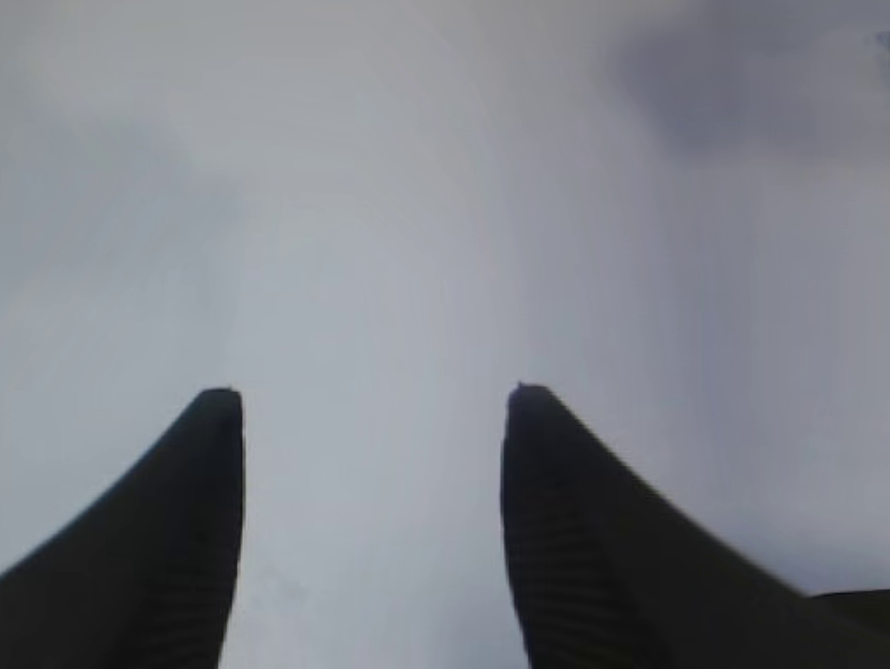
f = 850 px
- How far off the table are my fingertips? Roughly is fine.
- ~239 mm
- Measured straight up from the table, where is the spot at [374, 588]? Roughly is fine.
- ~0 mm
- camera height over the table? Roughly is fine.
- ~360 mm
